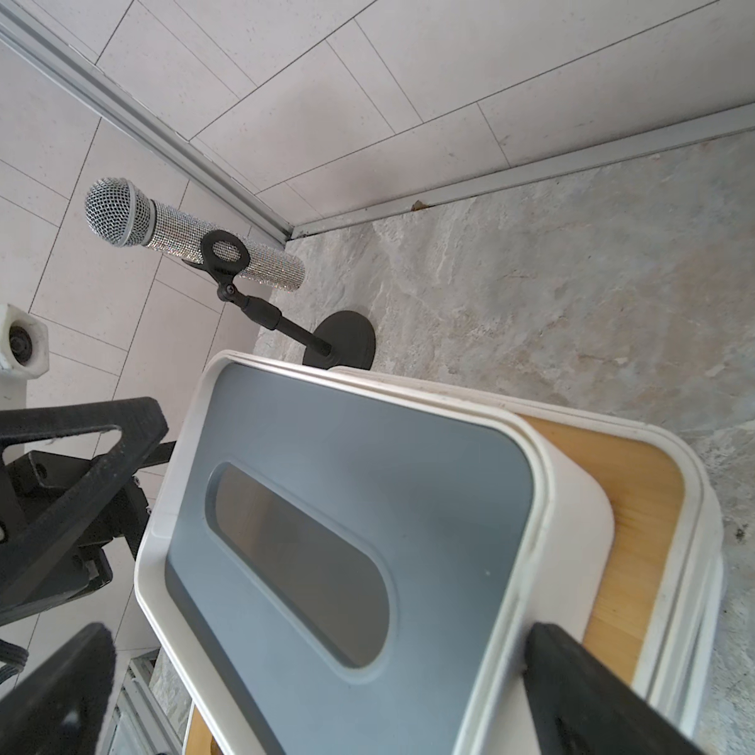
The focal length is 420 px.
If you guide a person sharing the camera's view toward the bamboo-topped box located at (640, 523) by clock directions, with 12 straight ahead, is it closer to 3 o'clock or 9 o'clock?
3 o'clock
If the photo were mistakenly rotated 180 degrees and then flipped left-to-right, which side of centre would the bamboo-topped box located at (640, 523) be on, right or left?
right
